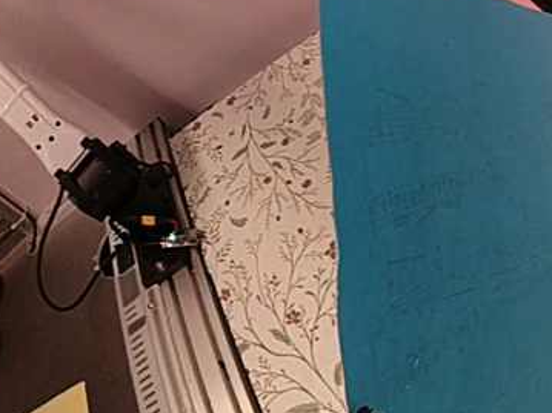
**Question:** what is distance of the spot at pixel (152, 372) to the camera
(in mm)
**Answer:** Looks like 540 millimetres.

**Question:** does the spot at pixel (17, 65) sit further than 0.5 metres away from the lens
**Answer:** yes

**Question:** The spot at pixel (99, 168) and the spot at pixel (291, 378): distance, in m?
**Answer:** They're about 0.305 metres apart.

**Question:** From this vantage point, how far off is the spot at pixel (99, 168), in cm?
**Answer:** The camera is 56.3 centimetres from the spot at pixel (99, 168).

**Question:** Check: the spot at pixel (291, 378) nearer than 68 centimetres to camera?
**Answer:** yes

